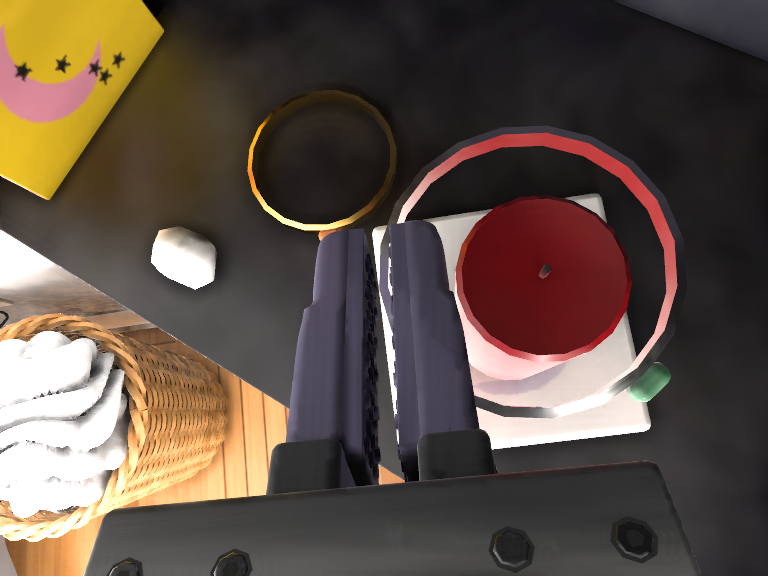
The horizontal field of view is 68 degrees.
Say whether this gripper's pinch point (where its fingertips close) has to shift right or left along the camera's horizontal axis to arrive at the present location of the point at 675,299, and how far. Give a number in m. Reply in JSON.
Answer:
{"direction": "right", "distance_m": 0.061}

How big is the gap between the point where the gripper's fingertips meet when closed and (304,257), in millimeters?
122

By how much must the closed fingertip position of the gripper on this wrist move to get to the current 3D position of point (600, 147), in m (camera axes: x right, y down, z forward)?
(0.049, -0.023, -0.003)

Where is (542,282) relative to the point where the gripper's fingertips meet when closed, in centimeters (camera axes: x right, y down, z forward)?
(3.9, 0.7, 0.7)

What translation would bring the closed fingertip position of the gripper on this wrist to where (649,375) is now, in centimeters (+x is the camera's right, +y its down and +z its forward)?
(5.5, 2.6, -1.3)

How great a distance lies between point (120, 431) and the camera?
99.0 cm

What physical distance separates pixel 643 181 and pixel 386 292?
0.201 feet

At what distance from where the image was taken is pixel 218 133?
265 millimetres

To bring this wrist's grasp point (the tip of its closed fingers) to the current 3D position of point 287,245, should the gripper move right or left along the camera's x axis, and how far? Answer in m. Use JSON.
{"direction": "left", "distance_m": 0.042}

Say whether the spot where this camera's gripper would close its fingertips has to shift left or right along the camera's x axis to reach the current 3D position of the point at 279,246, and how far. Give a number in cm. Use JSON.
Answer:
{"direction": "left", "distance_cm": 4.5}

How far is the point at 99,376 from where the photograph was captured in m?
0.942

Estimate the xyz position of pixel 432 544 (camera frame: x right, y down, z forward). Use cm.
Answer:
(0.5, 2.9, 6.4)

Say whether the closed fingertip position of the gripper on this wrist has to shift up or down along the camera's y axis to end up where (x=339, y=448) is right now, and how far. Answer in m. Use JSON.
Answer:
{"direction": "down", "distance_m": 0.031}

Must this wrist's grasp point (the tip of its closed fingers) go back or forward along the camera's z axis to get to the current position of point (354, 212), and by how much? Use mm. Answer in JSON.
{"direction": "forward", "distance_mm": 119}

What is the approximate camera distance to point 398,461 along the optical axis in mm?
225

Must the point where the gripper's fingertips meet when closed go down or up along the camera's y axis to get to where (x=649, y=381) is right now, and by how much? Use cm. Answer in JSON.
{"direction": "down", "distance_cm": 2.7}

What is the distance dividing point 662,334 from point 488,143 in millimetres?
57

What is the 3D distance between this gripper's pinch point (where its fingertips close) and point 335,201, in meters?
0.126

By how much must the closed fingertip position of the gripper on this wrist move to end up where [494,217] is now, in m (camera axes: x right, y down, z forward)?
(0.028, -0.010, 0.012)

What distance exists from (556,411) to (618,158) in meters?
0.057
